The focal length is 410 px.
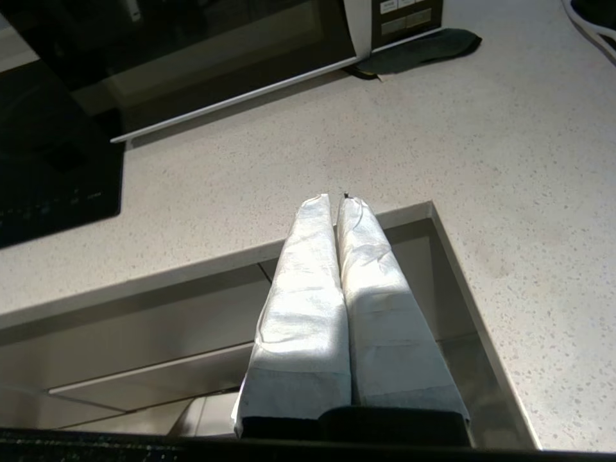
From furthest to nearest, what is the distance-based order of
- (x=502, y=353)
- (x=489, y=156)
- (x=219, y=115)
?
1. (x=219, y=115)
2. (x=489, y=156)
3. (x=502, y=353)

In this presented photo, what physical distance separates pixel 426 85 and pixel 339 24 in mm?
141

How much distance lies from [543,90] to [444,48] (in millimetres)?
135

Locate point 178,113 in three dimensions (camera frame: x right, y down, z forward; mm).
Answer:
(-178, -162, 558)

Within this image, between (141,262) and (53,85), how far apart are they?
0.47 meters

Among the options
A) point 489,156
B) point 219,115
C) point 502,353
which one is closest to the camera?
point 502,353

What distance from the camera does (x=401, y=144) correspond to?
0.52 metres

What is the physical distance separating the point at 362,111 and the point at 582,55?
279 mm

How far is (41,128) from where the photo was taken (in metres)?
0.69

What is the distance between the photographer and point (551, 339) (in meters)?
0.38

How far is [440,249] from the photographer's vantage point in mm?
506

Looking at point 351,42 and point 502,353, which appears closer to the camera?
point 502,353

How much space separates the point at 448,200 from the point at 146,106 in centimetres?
40.2

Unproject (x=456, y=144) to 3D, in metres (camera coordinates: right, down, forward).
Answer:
(0.177, -0.104, 0.500)

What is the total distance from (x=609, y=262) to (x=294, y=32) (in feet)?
1.39

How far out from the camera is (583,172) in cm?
45.2

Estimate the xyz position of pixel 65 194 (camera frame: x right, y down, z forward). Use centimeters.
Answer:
(-36.1, -5.4, 59.4)

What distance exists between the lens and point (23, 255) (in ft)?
1.83

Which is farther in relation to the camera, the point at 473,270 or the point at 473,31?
the point at 473,31

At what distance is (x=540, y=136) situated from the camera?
1.582 feet

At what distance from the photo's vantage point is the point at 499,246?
16.99 inches

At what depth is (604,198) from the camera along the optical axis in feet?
1.42

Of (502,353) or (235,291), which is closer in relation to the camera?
(502,353)
